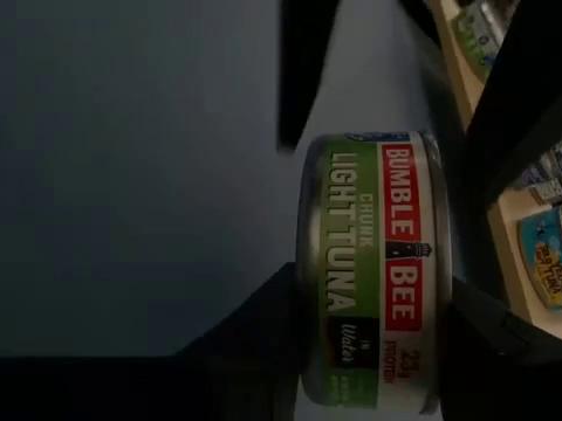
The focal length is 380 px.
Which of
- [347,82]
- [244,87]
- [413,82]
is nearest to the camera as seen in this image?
[244,87]

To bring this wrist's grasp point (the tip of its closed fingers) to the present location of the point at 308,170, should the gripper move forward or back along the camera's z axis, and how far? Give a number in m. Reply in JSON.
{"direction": "back", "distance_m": 0.017}

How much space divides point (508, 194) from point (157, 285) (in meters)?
0.30

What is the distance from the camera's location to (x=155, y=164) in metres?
0.15

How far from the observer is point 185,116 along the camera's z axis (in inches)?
6.75

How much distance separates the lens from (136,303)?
0.432 ft

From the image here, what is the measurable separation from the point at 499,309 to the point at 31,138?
0.463ft

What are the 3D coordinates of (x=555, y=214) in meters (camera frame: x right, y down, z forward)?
(0.217, 0.003, 0.279)

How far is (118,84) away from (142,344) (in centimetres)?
9.8

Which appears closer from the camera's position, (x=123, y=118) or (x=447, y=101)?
(x=123, y=118)

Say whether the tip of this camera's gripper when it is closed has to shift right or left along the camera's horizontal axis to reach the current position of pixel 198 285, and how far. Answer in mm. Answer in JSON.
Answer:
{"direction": "left", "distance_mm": 53}

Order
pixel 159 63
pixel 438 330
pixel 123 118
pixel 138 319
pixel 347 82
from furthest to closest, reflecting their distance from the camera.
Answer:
1. pixel 347 82
2. pixel 159 63
3. pixel 123 118
4. pixel 138 319
5. pixel 438 330

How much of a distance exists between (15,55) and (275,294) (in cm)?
12.2

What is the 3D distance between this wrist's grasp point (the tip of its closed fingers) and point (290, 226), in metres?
0.09

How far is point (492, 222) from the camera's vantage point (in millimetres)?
290

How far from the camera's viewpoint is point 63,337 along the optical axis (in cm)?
11.5

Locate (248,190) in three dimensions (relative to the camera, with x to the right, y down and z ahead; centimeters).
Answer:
(-1.4, -1.0, 18.1)

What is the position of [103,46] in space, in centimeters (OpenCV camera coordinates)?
(-6.9, -6.5, 15.7)

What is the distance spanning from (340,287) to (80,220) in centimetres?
9.3

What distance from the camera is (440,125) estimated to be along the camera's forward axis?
0.38 m

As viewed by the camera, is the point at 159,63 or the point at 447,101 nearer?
the point at 159,63

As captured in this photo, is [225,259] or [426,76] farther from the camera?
[426,76]

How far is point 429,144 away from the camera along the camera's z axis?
0.09m

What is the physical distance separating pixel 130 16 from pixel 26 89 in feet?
0.20

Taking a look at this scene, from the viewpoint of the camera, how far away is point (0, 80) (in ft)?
0.42

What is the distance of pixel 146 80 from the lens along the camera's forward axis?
165mm

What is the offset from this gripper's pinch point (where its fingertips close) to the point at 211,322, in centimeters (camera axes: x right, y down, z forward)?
(-4.8, 2.3, 3.9)
